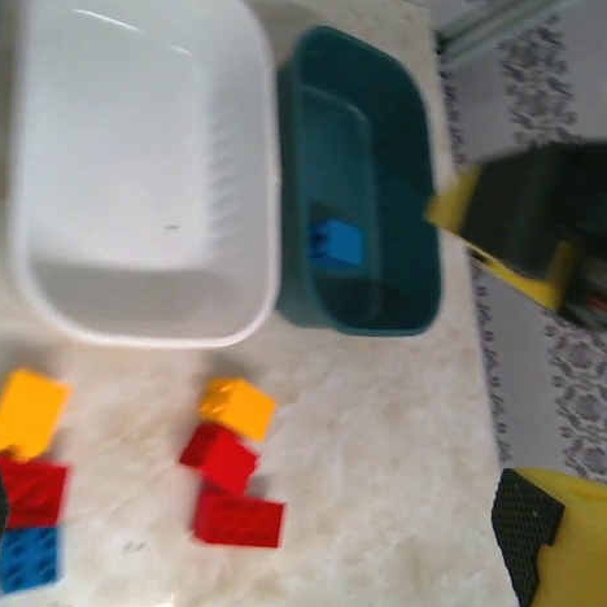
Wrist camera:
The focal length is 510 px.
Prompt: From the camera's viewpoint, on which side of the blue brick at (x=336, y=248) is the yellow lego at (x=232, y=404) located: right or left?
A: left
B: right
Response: A

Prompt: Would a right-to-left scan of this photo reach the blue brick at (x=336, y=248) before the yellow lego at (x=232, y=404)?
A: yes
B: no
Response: A

